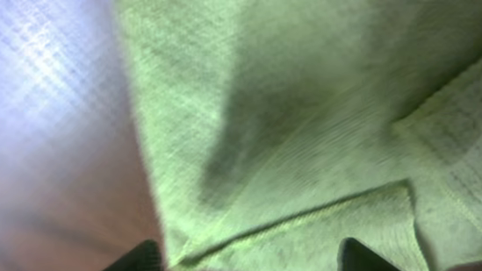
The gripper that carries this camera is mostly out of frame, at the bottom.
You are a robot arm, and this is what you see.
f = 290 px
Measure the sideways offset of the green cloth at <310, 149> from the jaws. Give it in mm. Estimate: 29 mm right.
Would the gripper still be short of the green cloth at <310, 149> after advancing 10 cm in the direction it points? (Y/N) N.
